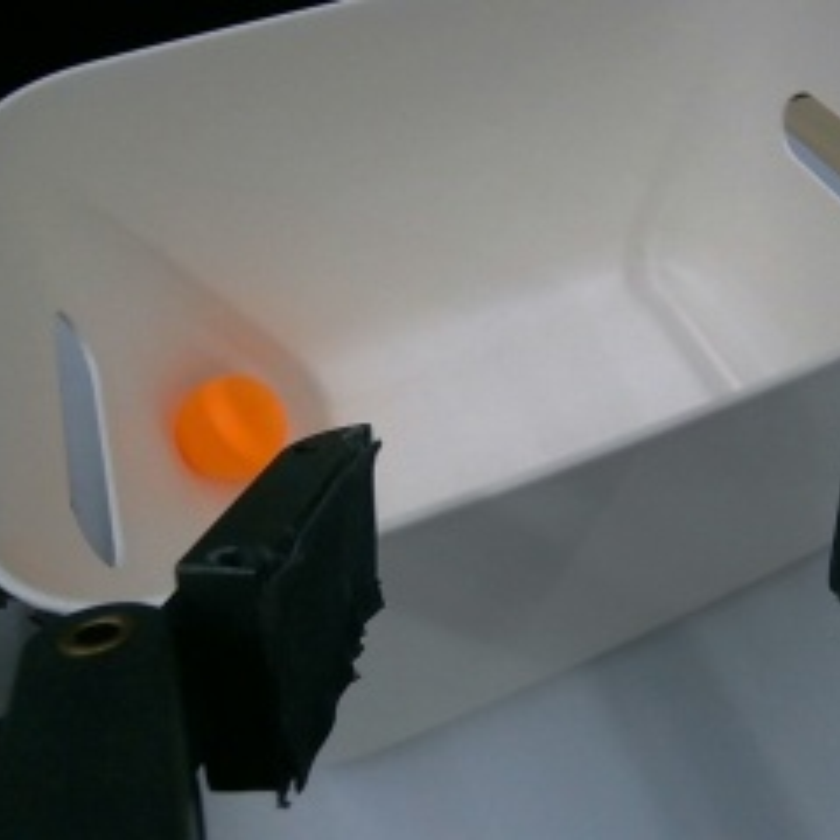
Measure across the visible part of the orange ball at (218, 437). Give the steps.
True size ≈ 3.9 cm
Edges: (188, 468), (267, 388)
Apparent size = √((267 - 188)² + (468 - 388)²) = 112 px
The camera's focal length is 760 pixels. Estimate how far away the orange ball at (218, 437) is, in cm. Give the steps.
Depth = focal length · true size / apparent size = 760 · 3.9 / 112 = 26.5 cm
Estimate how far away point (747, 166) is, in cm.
30.5
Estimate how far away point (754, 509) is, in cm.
20.0
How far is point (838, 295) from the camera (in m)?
0.28
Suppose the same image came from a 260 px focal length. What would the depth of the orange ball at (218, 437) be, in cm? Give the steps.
Depth = focal length · true size / apparent size = 260 · 3.9 / 112 = 9.1 cm
